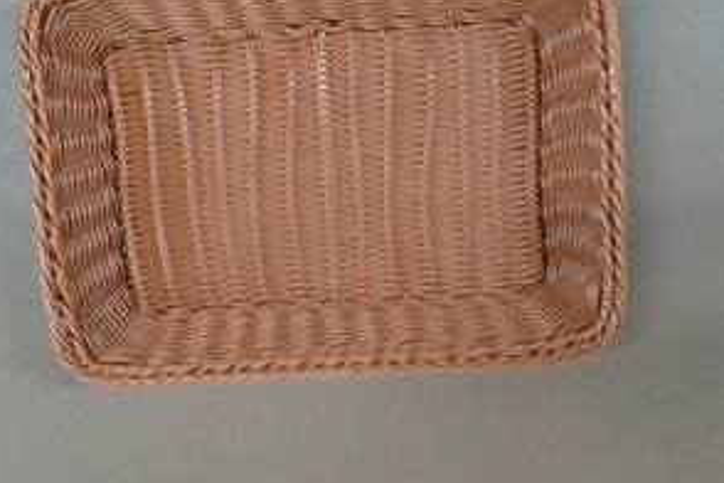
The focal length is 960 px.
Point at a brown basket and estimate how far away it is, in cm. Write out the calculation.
Position in the image: (313, 161)
Opposite edges: (34, 179), (622, 148)
Size in the image = sqrt((622 - 34)^2 + (179 - 148)^2) = 589 px
Actual size: about 34.4 cm
Distance from the camera = focal length * actual size / size in the image = 960 * 34.4 / 589 = 56.1 cm
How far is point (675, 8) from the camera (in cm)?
60.9
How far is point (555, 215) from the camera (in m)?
0.608
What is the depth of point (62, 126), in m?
0.569
